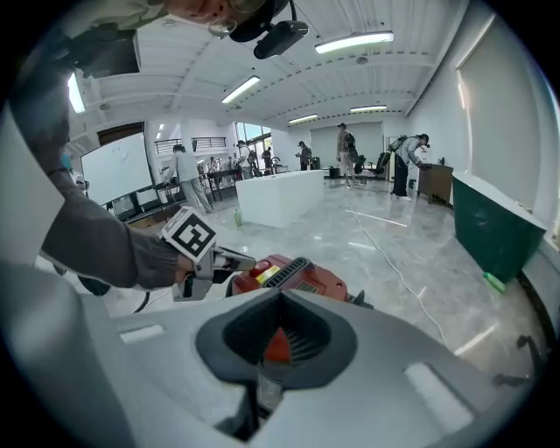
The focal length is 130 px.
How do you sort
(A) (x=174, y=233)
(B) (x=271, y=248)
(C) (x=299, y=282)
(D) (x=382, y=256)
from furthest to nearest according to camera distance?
(B) (x=271, y=248), (D) (x=382, y=256), (C) (x=299, y=282), (A) (x=174, y=233)

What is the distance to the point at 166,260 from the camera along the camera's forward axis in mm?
163

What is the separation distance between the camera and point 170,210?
2722 mm

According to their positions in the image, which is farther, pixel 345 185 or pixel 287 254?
pixel 345 185

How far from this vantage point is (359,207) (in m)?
1.872

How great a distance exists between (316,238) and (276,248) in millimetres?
388

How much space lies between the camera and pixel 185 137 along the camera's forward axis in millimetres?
2872

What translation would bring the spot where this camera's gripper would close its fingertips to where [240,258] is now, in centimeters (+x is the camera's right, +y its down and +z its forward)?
(-7.7, 2.1, 15.2)

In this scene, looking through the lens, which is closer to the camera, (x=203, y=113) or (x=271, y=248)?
(x=271, y=248)

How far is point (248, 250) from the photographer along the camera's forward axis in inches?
46.07

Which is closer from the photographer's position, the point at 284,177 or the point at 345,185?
the point at 284,177

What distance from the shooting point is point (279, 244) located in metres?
1.208

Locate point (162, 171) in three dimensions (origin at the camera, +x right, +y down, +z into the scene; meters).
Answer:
(-3.365, -1.438, 2.846)

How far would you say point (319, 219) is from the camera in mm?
1645

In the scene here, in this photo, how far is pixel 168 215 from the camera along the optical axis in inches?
106.49

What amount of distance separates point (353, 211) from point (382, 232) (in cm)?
66.9

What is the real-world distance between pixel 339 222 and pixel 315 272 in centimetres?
135.0

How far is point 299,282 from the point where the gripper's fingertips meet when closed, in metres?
0.167

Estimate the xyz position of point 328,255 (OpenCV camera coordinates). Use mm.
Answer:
(368, 252, 970)

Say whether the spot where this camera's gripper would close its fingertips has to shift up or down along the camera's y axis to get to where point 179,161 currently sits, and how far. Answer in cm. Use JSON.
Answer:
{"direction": "up", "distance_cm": 115.9}

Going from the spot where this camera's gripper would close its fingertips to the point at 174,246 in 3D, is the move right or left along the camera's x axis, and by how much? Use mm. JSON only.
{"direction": "left", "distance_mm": 157}

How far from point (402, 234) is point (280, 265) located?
4.690 ft

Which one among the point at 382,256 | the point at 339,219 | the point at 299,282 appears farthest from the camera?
the point at 339,219

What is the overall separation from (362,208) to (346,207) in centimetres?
25.8

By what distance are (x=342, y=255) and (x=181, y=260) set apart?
1013mm

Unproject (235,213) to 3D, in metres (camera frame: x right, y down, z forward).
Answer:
(-0.596, -0.126, 1.683)

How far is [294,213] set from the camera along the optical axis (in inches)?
65.49
